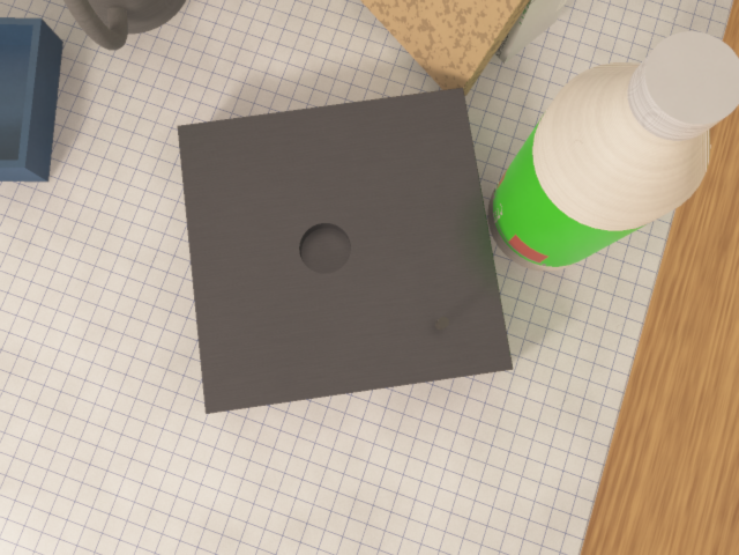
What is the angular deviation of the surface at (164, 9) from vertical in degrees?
~5 degrees
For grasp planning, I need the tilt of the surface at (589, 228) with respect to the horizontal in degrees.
~90 degrees
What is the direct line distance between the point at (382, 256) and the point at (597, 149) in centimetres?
~13 centimetres
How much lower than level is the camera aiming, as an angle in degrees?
~81 degrees
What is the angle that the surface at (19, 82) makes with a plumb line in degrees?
~90 degrees
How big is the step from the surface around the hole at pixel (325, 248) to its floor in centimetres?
~1 centimetre
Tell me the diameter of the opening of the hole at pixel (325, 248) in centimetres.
~3 centimetres
